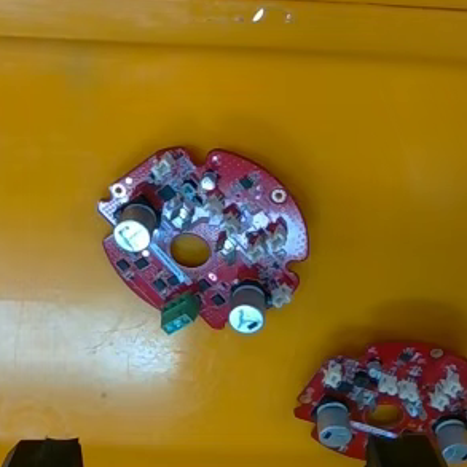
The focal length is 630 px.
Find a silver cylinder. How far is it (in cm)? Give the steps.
Pixel: (332, 423)
Endpoints: (333, 402), (333, 448)
Size in the image = 448 - 402 = 46 px
True size ≈ 2.2 cm
Depth = focal length · true size / size in the image = 630 · 2.2 / 46 = 30.1 cm
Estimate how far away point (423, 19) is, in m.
0.190
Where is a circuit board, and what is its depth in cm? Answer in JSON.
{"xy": [247, 225], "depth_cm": 27.3}
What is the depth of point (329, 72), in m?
0.260
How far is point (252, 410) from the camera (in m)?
0.326
